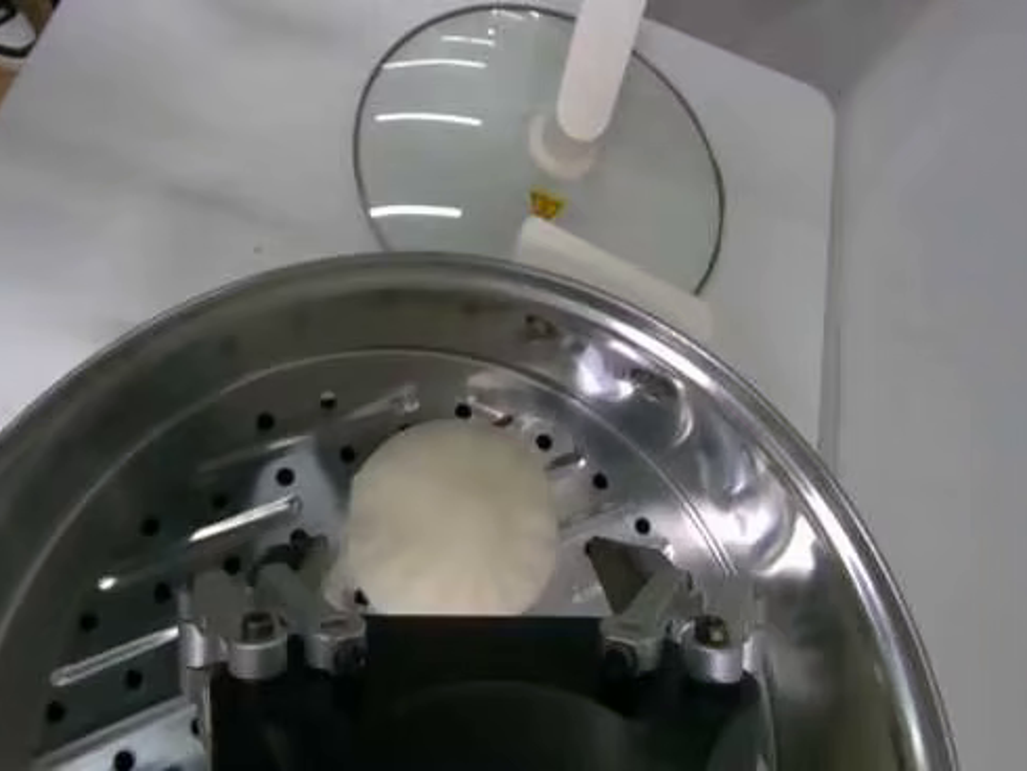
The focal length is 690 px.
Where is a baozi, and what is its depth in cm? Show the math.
Pixel: (447, 516)
Opposite edges: (346, 516), (558, 516)
Apparent span = 558 − 346 = 212 px
Real span ≈ 7.1 cm
Distance from the camera = focal length × real span ÷ apparent span = 690 × 7.1 ÷ 212 = 23.1 cm
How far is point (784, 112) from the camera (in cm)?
57.5
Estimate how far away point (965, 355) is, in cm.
39.0
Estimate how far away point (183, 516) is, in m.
0.244
